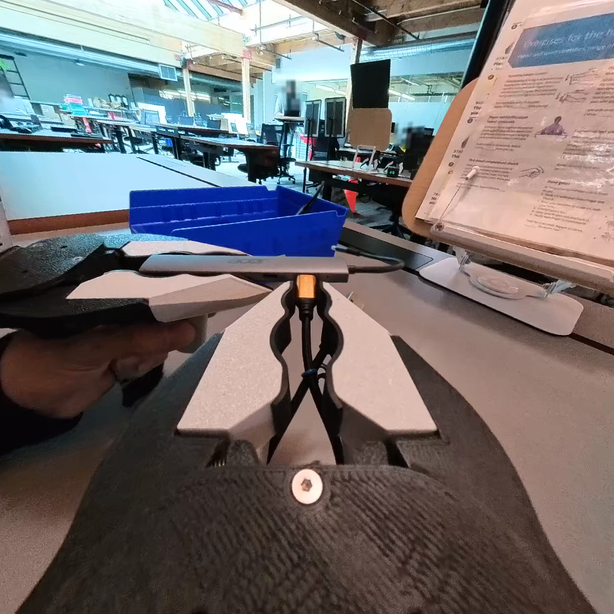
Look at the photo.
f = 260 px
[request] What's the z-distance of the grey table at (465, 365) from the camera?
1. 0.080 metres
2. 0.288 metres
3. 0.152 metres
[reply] 2. 0.288 metres
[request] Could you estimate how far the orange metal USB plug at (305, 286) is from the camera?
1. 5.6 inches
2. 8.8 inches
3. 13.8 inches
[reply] 1. 5.6 inches
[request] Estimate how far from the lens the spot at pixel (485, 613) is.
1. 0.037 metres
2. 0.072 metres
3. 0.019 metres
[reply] 1. 0.037 metres
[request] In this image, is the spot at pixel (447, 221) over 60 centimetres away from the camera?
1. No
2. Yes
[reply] 1. No
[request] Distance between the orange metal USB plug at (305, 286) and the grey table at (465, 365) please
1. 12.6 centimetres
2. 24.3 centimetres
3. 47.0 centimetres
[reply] 2. 24.3 centimetres
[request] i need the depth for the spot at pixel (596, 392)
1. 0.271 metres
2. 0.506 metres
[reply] 1. 0.271 metres
